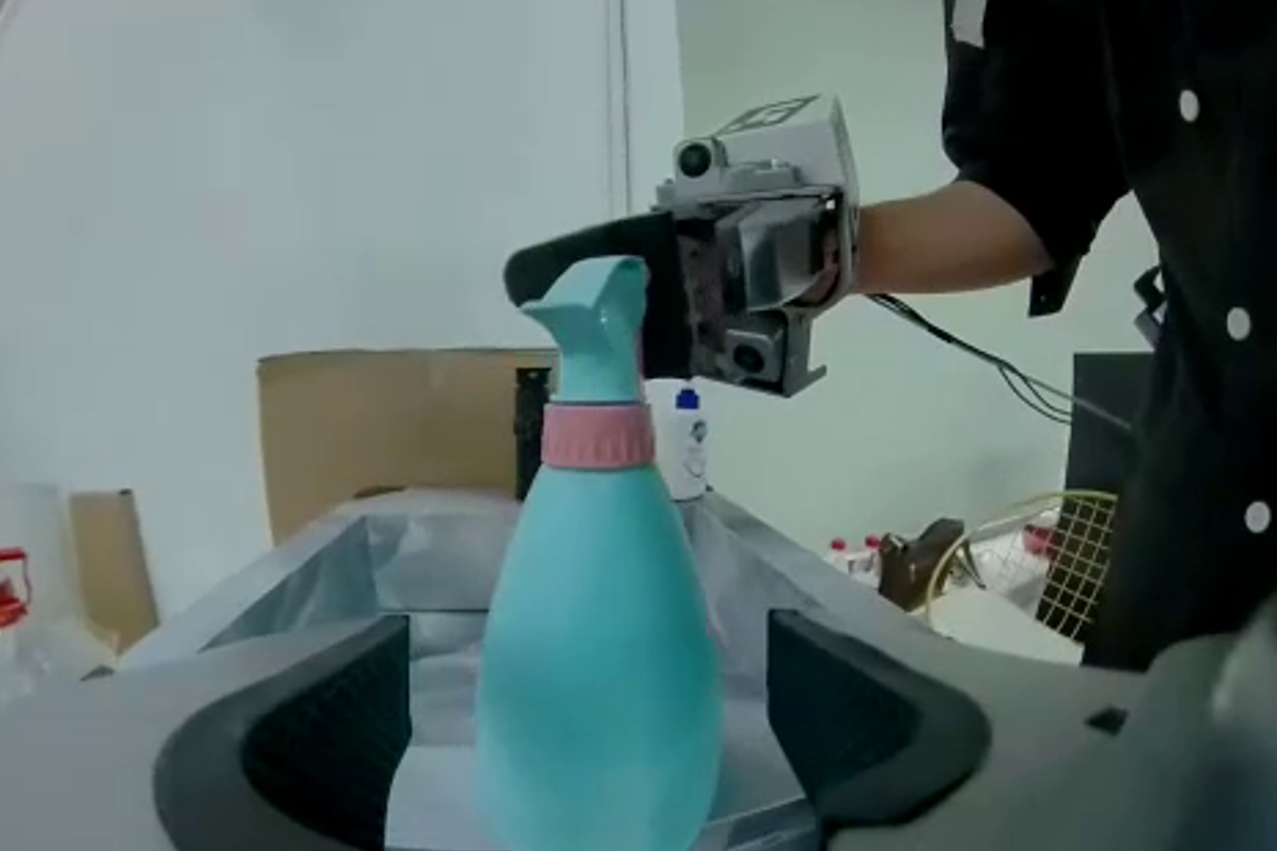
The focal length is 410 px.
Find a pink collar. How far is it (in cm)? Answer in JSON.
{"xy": [605, 440], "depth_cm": 11.7}
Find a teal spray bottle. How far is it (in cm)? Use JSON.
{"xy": [600, 646], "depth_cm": 10.7}
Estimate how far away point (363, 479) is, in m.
0.593
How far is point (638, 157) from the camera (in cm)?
61.9
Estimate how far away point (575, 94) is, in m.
0.612
